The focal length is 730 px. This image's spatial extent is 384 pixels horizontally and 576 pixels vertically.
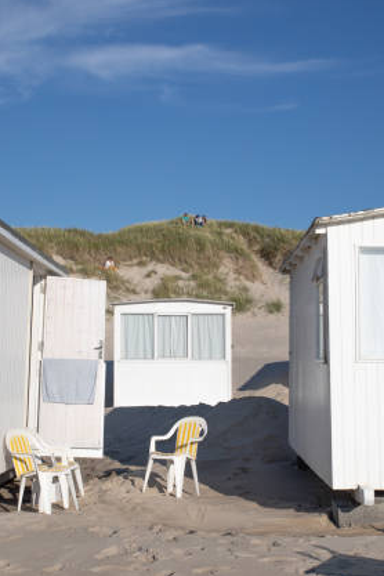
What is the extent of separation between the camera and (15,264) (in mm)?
7899

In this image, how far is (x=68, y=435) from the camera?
8.58 metres

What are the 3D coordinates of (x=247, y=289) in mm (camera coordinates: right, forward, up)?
(2319, 30476, -61)

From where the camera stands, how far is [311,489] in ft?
27.6

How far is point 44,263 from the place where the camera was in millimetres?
8791

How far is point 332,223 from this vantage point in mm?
6627

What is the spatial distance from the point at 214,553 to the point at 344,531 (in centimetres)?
179

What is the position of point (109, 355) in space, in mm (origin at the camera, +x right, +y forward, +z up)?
(-2612, 23172, -2152)

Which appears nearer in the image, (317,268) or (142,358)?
(317,268)

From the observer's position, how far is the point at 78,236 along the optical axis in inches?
1279

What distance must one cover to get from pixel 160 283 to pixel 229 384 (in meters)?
12.9

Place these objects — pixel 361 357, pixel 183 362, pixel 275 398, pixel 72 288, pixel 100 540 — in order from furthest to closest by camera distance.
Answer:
pixel 183 362 > pixel 275 398 > pixel 72 288 > pixel 361 357 > pixel 100 540

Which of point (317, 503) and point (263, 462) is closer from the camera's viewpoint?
point (317, 503)

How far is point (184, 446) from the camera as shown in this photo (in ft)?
26.7

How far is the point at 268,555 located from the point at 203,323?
12.3 m

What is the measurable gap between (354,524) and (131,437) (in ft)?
21.7

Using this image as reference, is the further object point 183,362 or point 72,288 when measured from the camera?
point 183,362

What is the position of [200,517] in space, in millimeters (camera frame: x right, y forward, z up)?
(87, 7077, -2223)

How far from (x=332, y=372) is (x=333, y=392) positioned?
7.2 inches

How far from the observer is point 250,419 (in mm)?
11876

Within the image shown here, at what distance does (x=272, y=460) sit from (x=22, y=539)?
202 inches

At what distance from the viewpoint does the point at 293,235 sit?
118 ft

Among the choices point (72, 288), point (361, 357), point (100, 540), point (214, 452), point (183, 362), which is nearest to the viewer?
point (100, 540)
